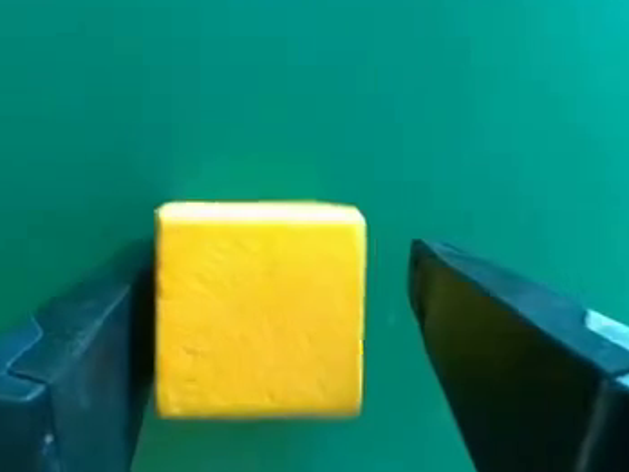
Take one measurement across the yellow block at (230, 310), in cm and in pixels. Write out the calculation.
Physical size ~ 2.8 cm
Opposite edges: (158, 310), (362, 310)
Size in pixels = 362 - 158 = 204 px
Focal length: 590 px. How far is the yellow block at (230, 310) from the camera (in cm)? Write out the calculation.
Distance from the camera = focal length * physical size / size in pixels = 590 * 2.8 / 204 = 8.1 cm
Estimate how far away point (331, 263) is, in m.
0.081
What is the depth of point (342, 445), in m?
0.112
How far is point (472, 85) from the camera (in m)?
0.117
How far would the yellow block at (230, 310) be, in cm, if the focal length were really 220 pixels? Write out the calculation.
Distance from the camera = focal length * physical size / size in pixels = 220 * 2.8 / 204 = 3.0 cm
